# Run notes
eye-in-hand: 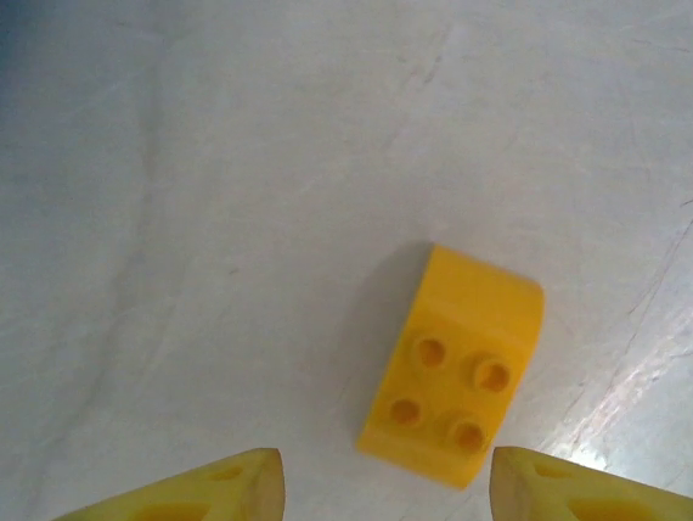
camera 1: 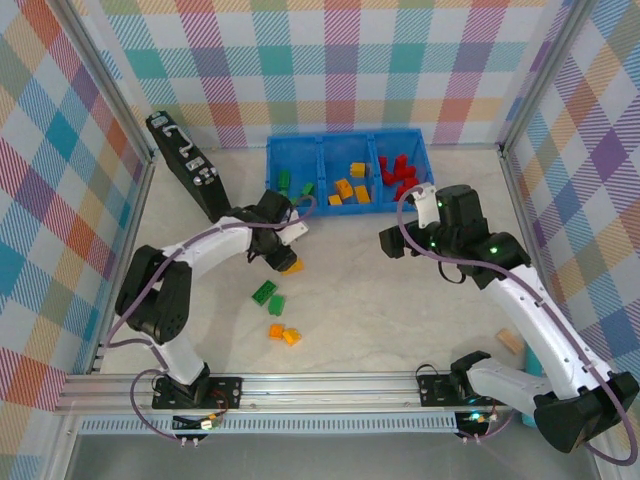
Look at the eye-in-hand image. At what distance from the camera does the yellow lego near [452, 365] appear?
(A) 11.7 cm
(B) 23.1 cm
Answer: (A) 11.7 cm
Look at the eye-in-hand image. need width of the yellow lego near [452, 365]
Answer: 3.1 cm
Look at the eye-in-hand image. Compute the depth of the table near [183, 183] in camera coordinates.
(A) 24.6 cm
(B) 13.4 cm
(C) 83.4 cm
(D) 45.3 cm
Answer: (B) 13.4 cm
